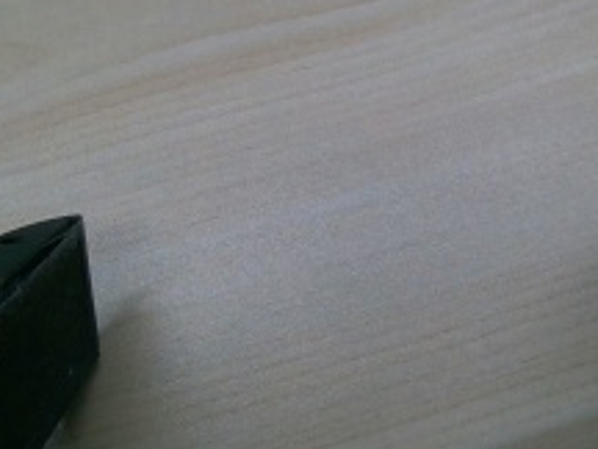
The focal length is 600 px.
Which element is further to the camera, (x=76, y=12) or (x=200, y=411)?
(x=76, y=12)

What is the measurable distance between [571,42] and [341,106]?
5.2 centimetres

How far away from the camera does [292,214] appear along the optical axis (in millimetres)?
112

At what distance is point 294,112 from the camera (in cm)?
12.1

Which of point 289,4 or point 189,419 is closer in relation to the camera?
point 189,419

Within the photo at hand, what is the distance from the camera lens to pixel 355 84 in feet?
0.40

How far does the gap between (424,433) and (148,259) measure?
2.21 inches

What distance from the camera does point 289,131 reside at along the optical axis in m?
0.12

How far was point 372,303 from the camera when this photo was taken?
0.342 ft

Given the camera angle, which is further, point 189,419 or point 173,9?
point 173,9

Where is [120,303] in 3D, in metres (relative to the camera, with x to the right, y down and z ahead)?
(-0.031, 0.014, 0.107)

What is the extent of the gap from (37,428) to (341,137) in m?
0.07

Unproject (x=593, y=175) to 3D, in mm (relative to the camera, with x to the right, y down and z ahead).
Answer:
(57, -9, 112)

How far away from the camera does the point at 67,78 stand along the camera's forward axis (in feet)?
0.42

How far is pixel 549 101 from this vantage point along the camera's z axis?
119 mm

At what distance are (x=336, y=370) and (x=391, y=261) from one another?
0.84 inches

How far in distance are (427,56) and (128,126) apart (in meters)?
0.06

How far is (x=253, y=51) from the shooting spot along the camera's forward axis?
128mm

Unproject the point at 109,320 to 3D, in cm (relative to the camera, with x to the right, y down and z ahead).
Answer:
(-3.3, 1.6, 10.6)

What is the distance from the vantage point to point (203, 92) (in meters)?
0.12
